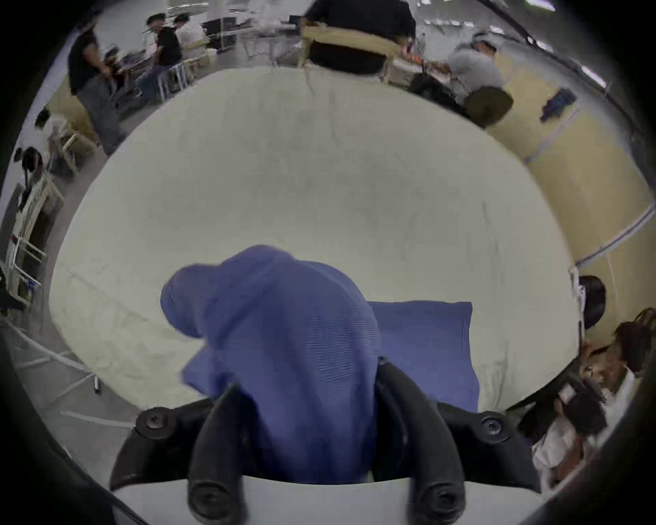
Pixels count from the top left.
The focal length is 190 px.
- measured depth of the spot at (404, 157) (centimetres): 35.3
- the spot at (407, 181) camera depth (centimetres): 32.4
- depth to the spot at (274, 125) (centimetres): 32.6
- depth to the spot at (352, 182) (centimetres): 29.7
